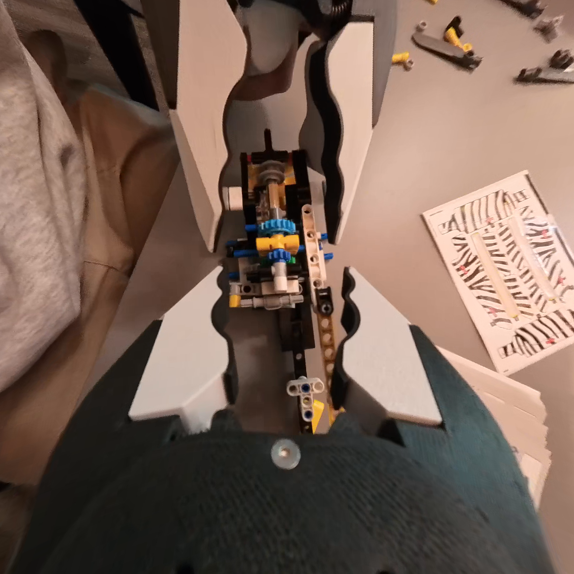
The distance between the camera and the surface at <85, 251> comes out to 205 mm.
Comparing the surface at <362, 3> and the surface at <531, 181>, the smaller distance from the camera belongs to the surface at <362, 3>.
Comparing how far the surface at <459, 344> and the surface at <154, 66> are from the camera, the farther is the surface at <154, 66>.
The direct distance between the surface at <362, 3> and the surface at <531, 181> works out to 209 mm.
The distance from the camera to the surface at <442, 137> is 208 mm.
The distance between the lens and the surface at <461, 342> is 192 mm.
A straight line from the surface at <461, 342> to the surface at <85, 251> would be 319 mm long.
